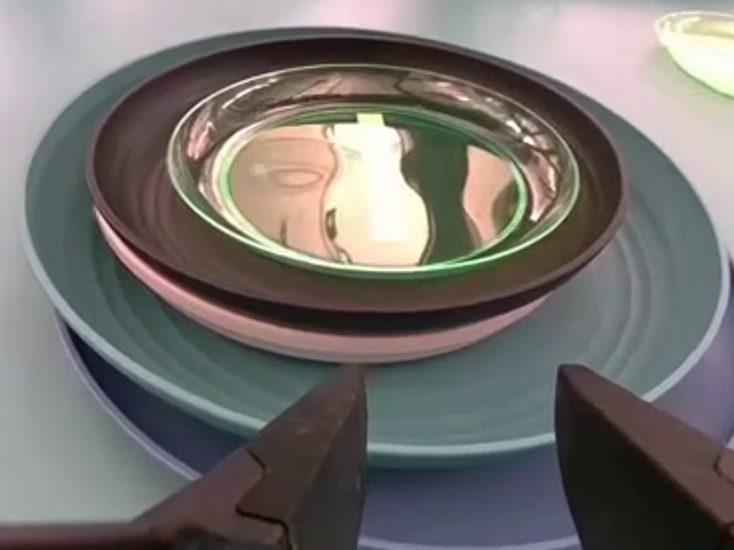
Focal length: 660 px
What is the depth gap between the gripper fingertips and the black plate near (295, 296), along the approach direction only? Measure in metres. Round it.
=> 0.08 m.
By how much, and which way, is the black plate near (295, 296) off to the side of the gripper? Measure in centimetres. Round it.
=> 4 cm left.
